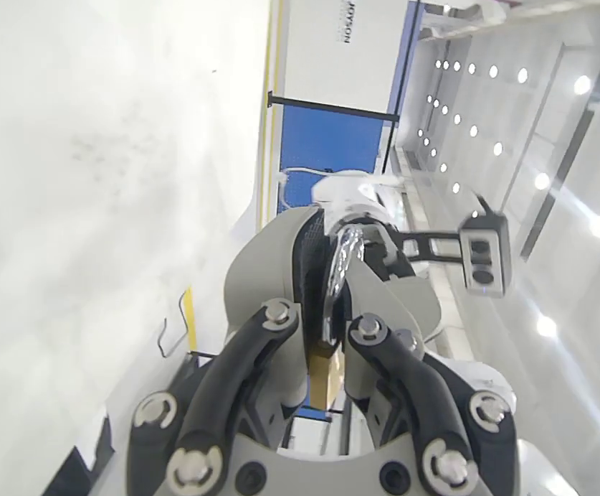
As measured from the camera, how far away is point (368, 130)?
327.3 centimetres

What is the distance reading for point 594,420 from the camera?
19.775ft

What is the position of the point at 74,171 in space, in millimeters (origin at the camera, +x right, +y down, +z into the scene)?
(-150, -51, 237)

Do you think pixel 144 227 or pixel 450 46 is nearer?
pixel 144 227

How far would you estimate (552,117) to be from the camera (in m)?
7.63

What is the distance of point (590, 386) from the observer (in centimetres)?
642.6

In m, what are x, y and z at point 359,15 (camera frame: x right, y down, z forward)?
(0.481, -1.904, 2.708)

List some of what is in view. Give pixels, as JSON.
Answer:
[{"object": "padlock", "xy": [323, 372]}]

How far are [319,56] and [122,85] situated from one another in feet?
10.29

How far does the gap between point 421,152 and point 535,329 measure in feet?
20.72

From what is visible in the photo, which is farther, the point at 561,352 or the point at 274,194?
the point at 561,352

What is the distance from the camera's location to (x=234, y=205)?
63.0 cm

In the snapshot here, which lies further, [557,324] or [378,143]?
[557,324]

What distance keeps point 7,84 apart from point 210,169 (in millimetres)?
298

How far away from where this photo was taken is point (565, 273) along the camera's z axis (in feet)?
23.54

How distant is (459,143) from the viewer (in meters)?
10.03

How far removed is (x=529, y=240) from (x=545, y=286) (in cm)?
119.8

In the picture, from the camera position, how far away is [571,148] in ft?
23.73
